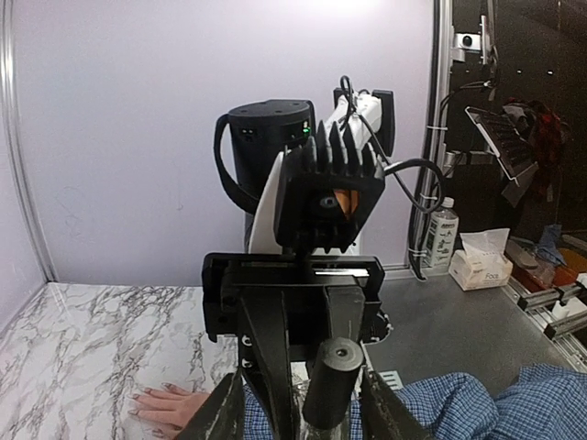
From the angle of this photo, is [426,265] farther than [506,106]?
No

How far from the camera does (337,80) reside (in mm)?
590

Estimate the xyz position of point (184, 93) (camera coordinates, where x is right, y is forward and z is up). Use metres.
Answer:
(-0.237, 0.572, 0.273)

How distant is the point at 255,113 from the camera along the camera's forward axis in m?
0.191

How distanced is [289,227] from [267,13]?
0.590 meters

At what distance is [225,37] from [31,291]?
31.18 inches

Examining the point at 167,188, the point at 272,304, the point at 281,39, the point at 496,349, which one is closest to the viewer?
the point at 272,304

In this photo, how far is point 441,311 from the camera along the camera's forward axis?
60.7 centimetres

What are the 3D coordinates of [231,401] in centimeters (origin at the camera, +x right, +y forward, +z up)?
(-1.9, 7.6, -4.9)

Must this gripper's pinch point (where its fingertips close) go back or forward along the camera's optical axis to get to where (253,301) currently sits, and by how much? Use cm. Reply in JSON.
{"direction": "forward", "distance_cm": 4.5}

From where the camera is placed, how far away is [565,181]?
1169mm

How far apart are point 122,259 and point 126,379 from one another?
365 millimetres

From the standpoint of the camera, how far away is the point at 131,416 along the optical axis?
0.360 m

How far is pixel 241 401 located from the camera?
0.297 ft

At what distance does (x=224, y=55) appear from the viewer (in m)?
0.550

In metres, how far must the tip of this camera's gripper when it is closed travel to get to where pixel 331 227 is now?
0.062

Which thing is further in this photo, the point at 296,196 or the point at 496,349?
the point at 496,349

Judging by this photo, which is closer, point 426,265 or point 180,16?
point 180,16

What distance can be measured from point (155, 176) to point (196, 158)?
0.107 m

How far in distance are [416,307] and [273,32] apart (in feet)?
2.130

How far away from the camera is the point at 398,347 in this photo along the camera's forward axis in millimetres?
520

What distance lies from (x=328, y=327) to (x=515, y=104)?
54.73 inches

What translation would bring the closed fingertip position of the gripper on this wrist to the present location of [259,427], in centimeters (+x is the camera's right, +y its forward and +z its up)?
(-5.1, 23.9, -20.0)

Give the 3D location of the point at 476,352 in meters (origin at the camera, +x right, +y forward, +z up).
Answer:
(0.335, 0.487, -0.238)

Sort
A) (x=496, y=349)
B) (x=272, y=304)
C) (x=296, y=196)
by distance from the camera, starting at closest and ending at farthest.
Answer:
1. (x=296, y=196)
2. (x=272, y=304)
3. (x=496, y=349)

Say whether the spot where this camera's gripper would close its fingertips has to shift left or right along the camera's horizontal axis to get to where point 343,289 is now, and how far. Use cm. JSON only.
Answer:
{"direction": "right", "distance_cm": 2.1}

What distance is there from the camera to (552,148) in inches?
41.17
